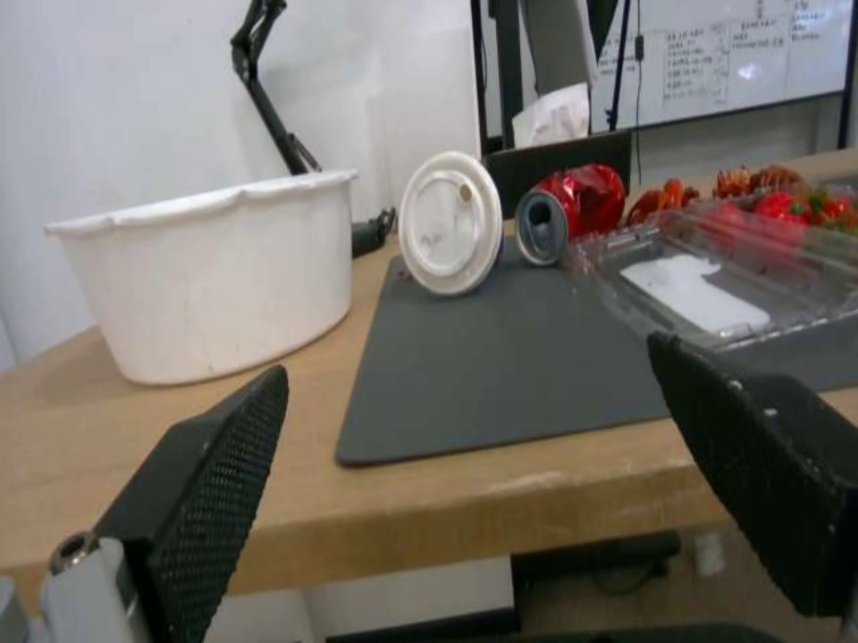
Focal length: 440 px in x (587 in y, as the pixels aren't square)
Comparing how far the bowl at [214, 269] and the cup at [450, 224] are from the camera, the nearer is the bowl.
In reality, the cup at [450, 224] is 8.9cm wide.
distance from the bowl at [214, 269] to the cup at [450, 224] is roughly 17.8cm
